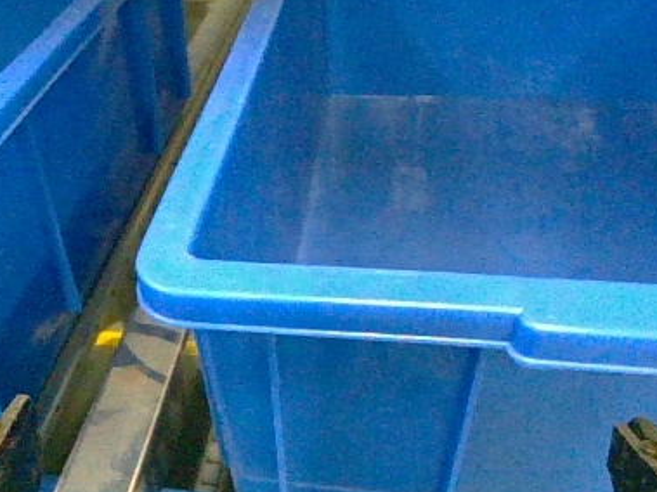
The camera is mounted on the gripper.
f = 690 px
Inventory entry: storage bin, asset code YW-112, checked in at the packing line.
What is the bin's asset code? The bin's asset code is YW-112.
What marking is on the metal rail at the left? There is a yellow mark on the rail.
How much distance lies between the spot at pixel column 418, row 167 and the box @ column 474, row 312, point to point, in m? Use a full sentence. The spot at pixel column 418, row 167 and the box @ column 474, row 312 sit about 0.399m from each other.
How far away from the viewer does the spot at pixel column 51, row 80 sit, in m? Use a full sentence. The distance between the lens and the spot at pixel column 51, row 80 is 0.347m.
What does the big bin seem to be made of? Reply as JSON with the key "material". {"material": "plastic"}
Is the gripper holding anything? No, the gripper doesn't appear to be holding anything.
